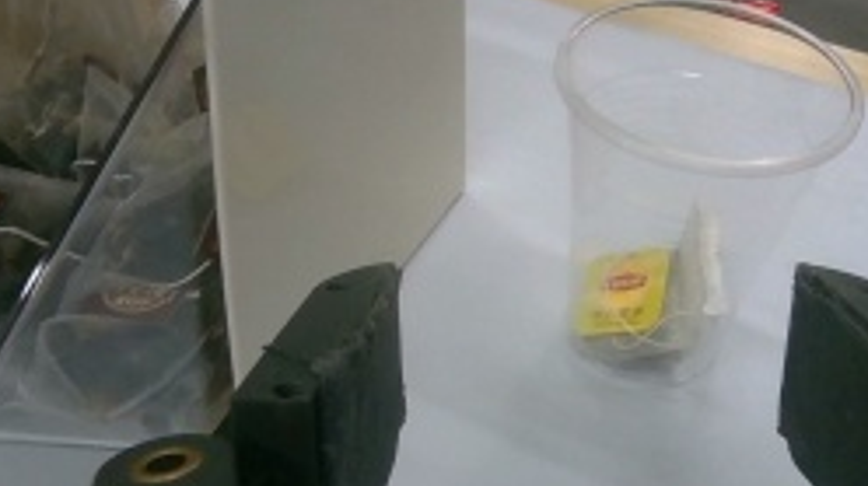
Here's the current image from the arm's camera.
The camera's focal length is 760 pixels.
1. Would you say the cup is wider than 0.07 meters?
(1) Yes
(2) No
2
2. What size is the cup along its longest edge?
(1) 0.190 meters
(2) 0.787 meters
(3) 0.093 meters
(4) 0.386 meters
3
